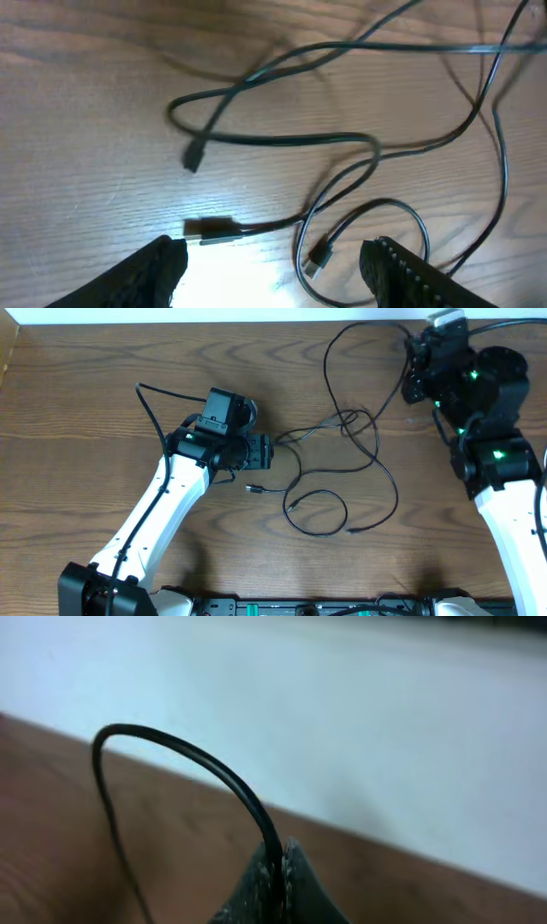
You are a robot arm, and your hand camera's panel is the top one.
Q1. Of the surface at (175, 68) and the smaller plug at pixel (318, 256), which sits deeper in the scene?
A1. The smaller plug at pixel (318, 256)

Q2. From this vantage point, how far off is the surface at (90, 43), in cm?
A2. About 18.8 centimeters

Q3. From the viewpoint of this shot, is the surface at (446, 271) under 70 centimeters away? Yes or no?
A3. Yes

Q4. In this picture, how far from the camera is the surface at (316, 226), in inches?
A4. About 10.0 inches

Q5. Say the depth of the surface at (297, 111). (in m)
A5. About 0.238 meters

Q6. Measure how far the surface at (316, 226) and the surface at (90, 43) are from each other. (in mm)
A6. About 227 millimeters

